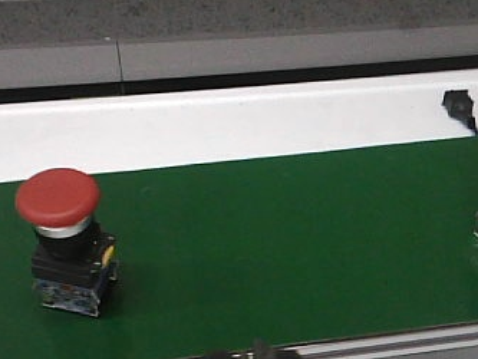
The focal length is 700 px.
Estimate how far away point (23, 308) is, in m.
0.375
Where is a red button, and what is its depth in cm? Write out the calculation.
Pixel: (56, 198)
Endpoints: (16, 198), (99, 198)
Size in the image = 99 − 16 = 83 px
Physical size ≈ 3.8 cm
Depth = focal length × physical size ÷ size in the image = 700 × 3.8 ÷ 83 = 32.0 cm
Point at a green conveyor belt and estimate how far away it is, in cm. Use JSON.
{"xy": [346, 244], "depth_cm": 41.2}
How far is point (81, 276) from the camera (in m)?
0.346
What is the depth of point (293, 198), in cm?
43.8
